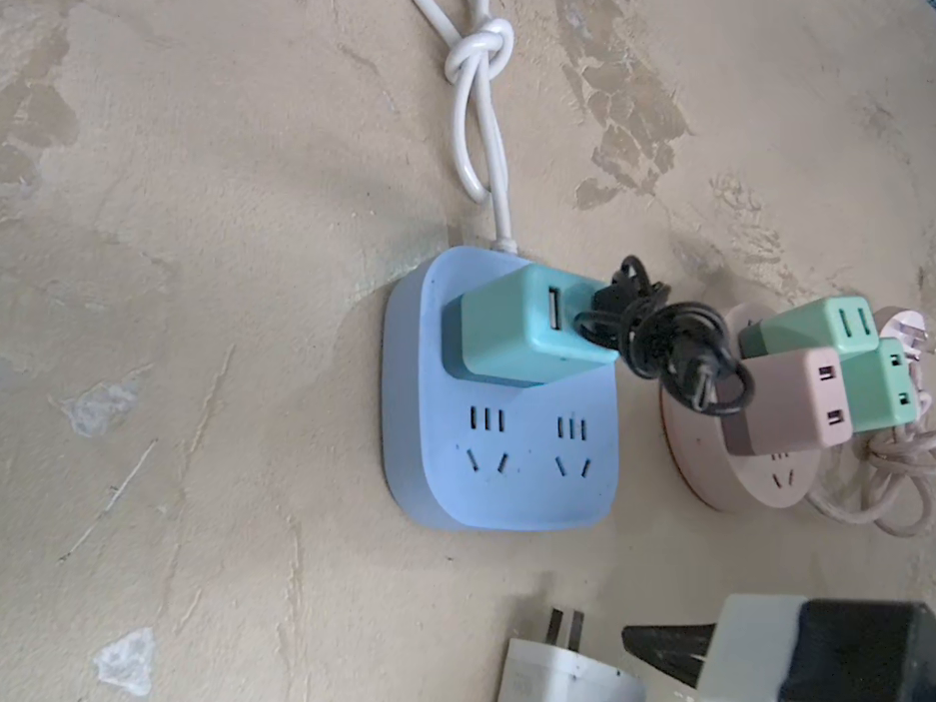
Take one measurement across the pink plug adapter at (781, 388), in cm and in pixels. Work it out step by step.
Physical span ~ 4.7 cm
Edge pixels: (777, 354), (790, 452)
Span in the image = sqrt((790 - 777)**2 + (452 - 354)**2) = 99 px
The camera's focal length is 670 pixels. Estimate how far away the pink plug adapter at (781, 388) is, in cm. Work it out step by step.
Depth = focal length * physical span / span in the image = 670 * 4.7 / 99 = 31.8 cm
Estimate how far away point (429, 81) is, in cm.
27.1
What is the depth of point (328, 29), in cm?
24.7
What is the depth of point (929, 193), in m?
0.541
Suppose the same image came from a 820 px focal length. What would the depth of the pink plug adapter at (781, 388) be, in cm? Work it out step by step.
Depth = focal length * physical span / span in the image = 820 * 4.7 / 99 = 38.9 cm
